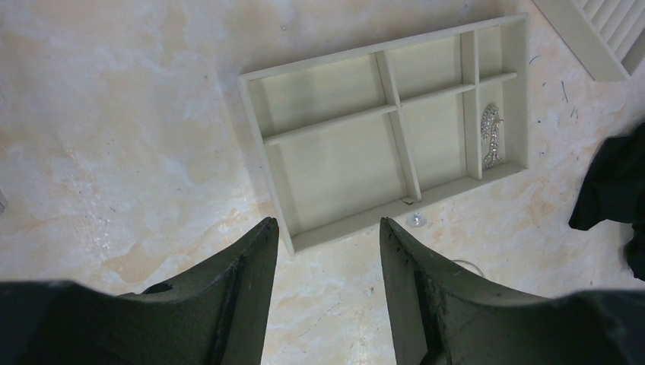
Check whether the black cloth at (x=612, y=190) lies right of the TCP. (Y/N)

Y

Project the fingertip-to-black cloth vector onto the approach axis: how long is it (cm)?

13.4 cm

